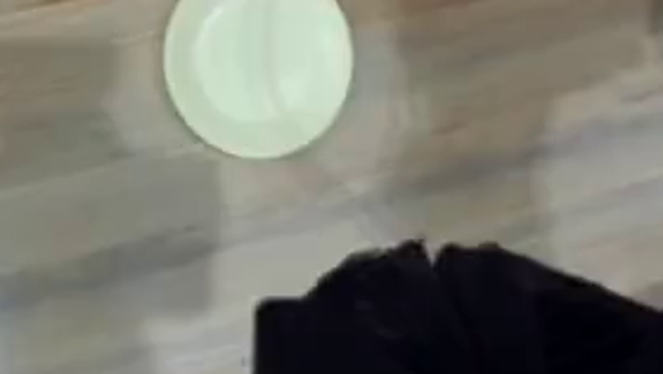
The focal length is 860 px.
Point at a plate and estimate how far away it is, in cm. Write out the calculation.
Position in the image: (259, 36)
Opposite edges: (164, 57), (351, 57)
Apparent span = 351 - 164 = 187 px
Real span ≈ 11.4 cm
Depth = focal length · real span / apparent span = 860 · 11.4 / 187 = 52.4 cm
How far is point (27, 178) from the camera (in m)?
0.468
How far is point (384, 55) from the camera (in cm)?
53.1
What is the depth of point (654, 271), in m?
0.612
